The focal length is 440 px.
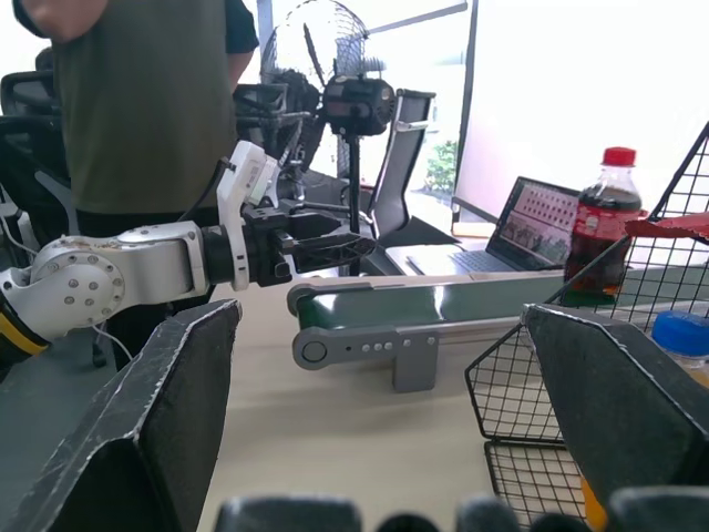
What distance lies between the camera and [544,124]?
1.151m

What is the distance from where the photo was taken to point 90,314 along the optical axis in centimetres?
29.9

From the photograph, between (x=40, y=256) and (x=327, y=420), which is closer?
(x=40, y=256)

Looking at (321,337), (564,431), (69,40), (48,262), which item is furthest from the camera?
(69,40)

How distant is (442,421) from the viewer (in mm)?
386

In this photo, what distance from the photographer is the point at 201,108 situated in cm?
93.2

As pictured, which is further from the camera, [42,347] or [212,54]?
[212,54]

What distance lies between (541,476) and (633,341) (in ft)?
1.040

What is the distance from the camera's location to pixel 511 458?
347 mm

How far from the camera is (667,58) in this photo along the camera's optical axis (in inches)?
33.18

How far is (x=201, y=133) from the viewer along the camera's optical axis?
938 mm

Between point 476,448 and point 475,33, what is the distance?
141.0 cm

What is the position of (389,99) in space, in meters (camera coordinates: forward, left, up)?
(1.041, -0.096, 0.400)

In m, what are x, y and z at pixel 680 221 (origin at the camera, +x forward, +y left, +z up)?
(0.254, -0.195, 0.027)

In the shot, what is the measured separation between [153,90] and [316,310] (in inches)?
28.52

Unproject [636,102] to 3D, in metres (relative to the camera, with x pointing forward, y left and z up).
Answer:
(0.908, -0.604, 0.345)

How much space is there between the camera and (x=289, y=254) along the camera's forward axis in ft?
1.204

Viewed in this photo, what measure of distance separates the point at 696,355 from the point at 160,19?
103.4cm

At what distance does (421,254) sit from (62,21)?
89.9 centimetres

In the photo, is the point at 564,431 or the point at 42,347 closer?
the point at 564,431

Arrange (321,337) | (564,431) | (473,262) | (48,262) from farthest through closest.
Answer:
(473,262)
(321,337)
(48,262)
(564,431)

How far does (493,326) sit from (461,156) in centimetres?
120.7

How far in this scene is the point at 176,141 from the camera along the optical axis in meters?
0.922
